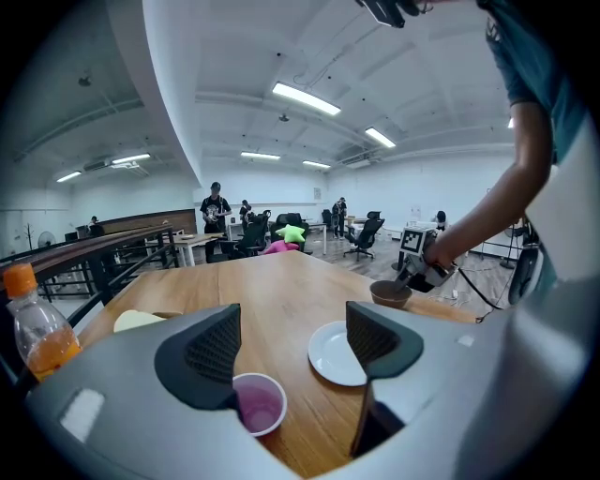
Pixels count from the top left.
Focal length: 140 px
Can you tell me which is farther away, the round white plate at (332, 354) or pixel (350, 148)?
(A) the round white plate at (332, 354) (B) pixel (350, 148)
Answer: B
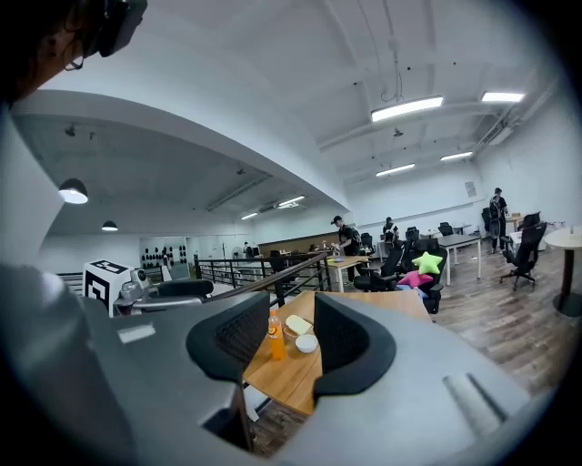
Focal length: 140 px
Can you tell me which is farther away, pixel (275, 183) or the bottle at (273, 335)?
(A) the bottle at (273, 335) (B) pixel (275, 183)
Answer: B
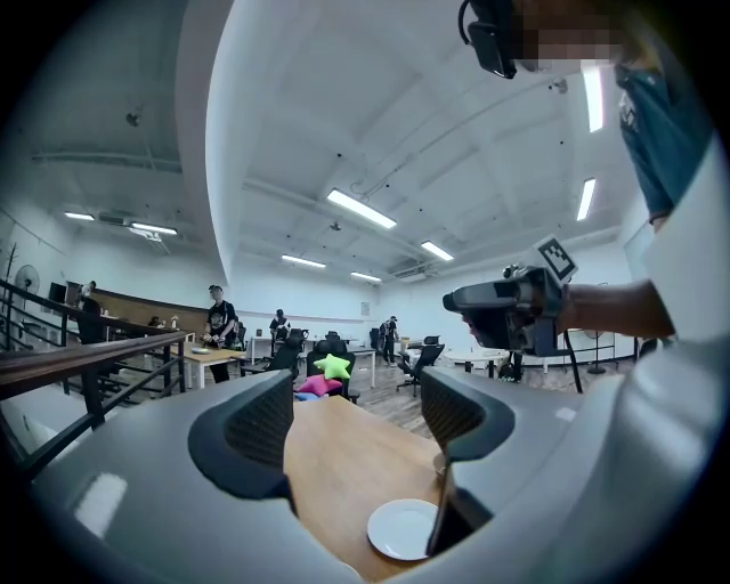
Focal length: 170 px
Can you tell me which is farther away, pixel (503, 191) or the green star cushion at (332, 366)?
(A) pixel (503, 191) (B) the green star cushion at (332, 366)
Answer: A
